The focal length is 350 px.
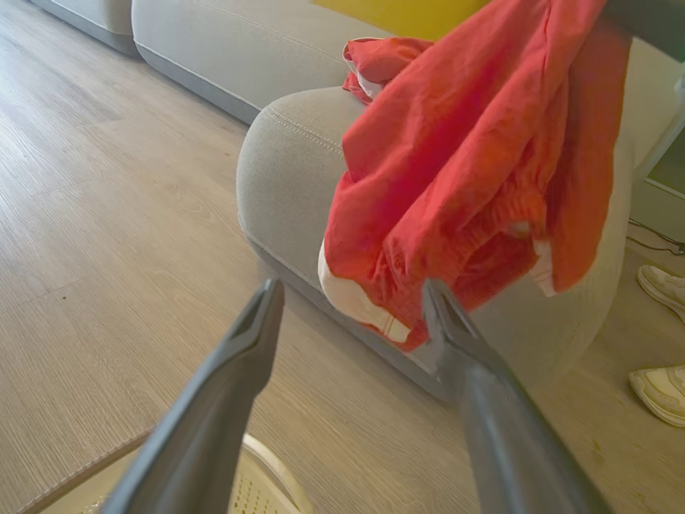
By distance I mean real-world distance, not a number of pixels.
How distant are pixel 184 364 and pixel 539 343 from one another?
50.8 centimetres

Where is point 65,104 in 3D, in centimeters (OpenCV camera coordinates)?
(-87.8, -48.3, 110.6)

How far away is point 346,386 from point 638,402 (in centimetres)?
61.1

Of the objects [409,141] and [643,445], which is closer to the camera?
[409,141]

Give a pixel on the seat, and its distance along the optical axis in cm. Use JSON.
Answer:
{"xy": [287, 158], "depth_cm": 50.5}

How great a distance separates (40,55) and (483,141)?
1.893 m

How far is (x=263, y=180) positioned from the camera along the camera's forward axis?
21.46 inches

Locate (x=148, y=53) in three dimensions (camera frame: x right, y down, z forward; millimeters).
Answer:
(-757, -796, 1352)

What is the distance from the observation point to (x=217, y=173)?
98.7cm

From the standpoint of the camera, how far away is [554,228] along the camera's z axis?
19.2 centimetres

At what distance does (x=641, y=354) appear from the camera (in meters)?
0.782

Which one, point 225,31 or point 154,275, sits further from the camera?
point 225,31

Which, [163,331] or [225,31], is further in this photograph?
[225,31]

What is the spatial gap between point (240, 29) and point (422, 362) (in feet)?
3.507

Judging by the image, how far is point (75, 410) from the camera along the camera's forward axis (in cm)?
48.1

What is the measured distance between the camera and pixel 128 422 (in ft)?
1.588

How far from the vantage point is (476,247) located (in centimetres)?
18.8

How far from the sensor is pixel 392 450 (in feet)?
1.701
